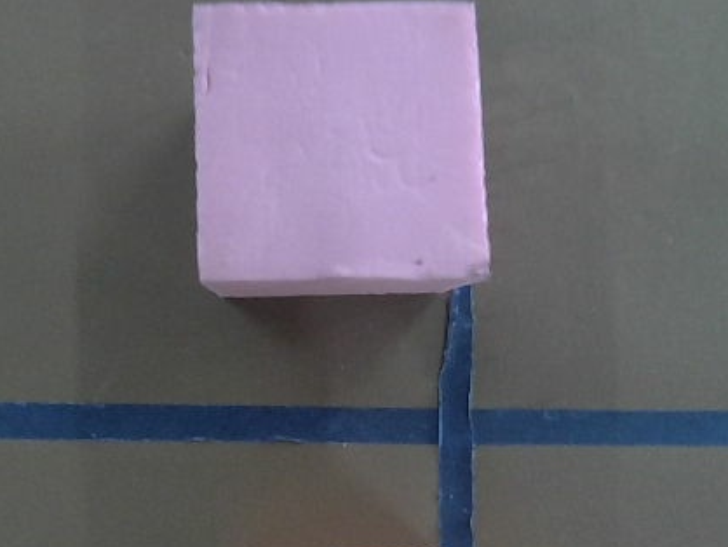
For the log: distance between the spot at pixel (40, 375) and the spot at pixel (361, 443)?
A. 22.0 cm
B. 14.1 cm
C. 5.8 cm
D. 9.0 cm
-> D
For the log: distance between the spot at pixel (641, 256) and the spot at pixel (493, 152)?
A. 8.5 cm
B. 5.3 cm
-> B
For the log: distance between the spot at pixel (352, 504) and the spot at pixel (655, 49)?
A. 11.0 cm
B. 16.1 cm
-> B
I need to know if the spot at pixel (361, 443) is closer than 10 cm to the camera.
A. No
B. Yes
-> A
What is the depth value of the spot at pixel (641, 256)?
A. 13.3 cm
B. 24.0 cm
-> B
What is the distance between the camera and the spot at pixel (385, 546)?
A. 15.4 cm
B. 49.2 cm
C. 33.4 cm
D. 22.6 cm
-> D
